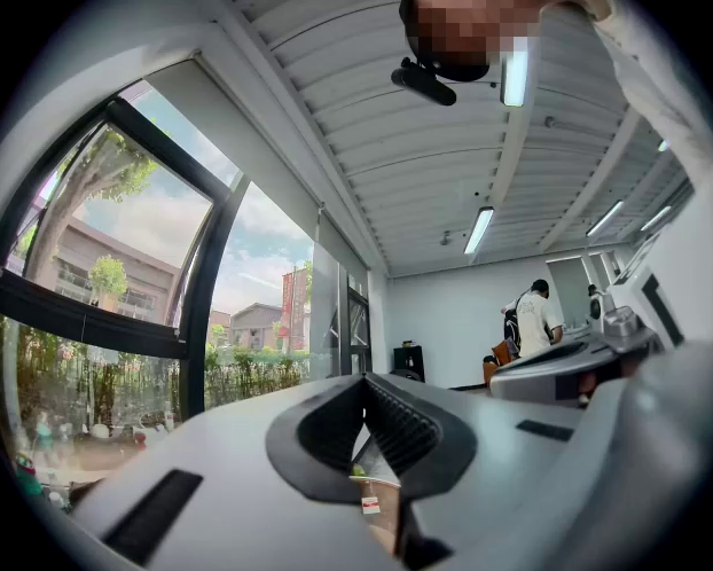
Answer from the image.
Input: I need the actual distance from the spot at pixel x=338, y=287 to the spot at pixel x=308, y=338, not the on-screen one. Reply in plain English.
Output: Taking depth into account, the spot at pixel x=338, y=287 and the spot at pixel x=308, y=338 are 91.8 cm apart.
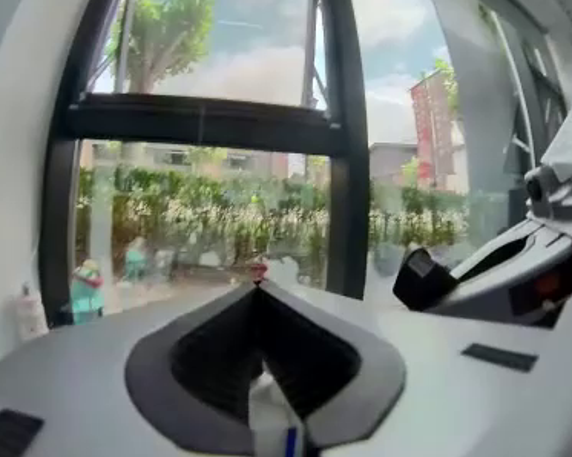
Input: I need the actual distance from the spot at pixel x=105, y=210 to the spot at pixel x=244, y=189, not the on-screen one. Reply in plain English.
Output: Taking depth into account, the spot at pixel x=105, y=210 and the spot at pixel x=244, y=189 are 53.2 cm apart.
